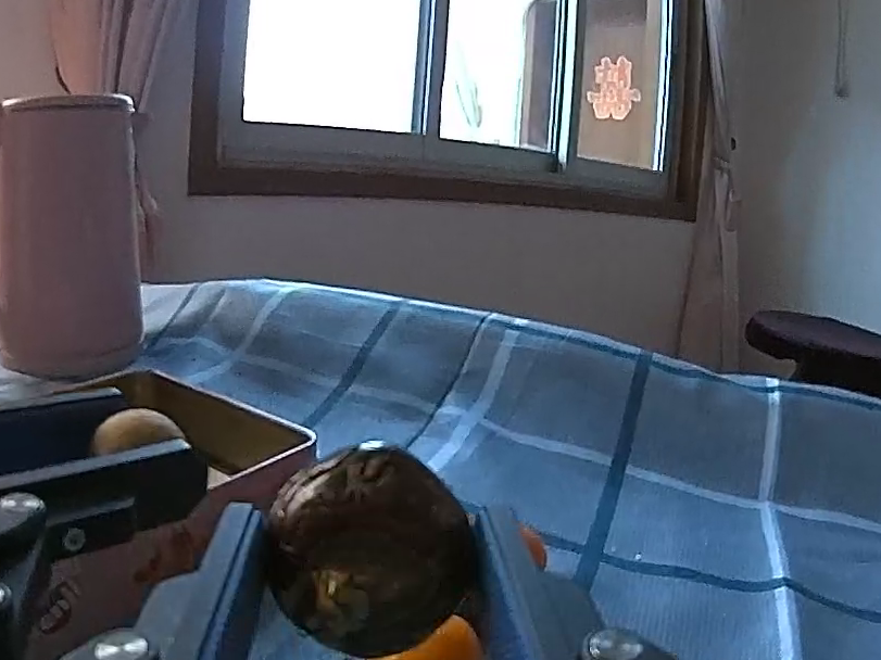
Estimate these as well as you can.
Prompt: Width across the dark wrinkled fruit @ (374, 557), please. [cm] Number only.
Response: 3.6

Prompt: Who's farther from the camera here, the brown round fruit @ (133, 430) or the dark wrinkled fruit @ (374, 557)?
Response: brown round fruit

